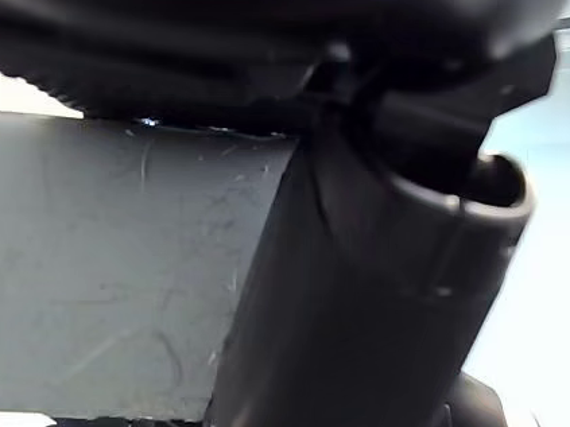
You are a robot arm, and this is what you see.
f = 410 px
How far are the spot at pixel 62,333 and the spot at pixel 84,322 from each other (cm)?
Looks like 0.4 centimetres.
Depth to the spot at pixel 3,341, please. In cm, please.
The spot at pixel 3,341 sits about 7.0 centimetres away.
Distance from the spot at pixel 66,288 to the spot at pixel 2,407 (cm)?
I'd say 2.6 centimetres.
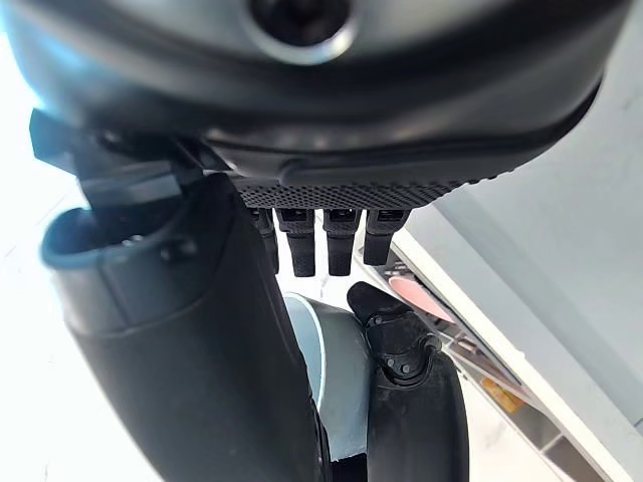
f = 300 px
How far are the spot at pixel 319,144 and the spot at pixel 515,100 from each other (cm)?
Looks like 3.2 centimetres.
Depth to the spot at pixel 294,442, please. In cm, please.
The spot at pixel 294,442 sits about 7.1 centimetres away.
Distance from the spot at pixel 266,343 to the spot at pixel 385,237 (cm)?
I'd say 11.2 centimetres.
